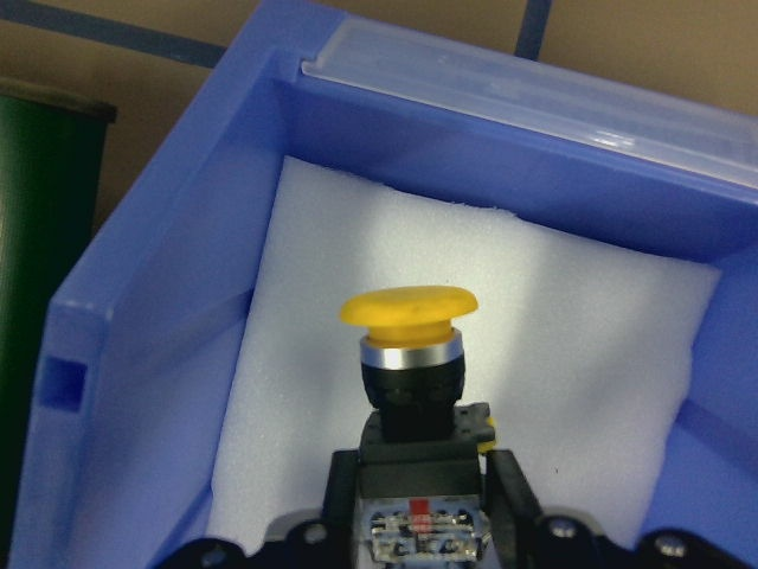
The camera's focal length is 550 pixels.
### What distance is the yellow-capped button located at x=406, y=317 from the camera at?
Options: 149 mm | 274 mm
149 mm

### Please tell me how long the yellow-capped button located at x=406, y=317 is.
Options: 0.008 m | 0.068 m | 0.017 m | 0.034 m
0.034 m

